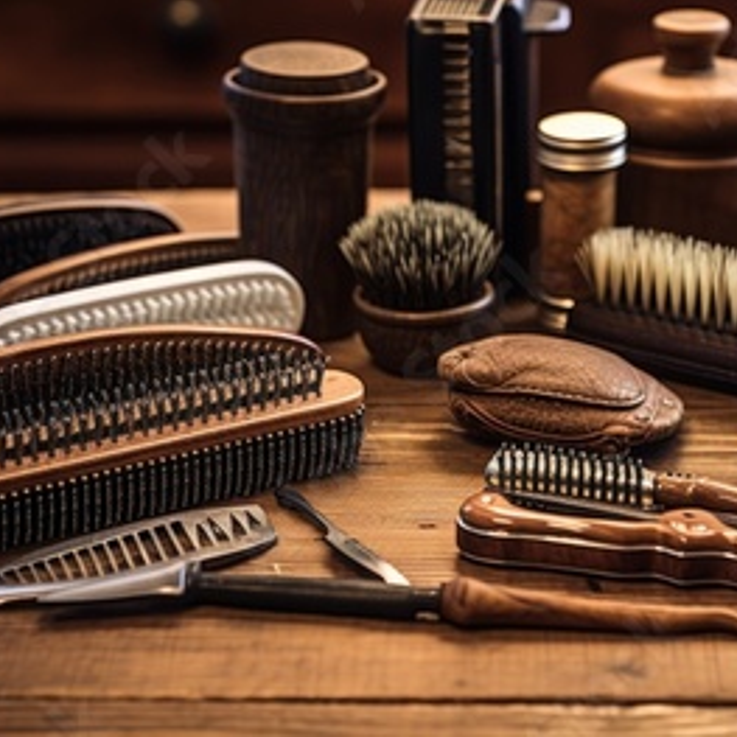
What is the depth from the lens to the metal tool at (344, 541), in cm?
97.7
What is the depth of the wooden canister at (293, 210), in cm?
122.6
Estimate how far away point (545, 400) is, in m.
1.082
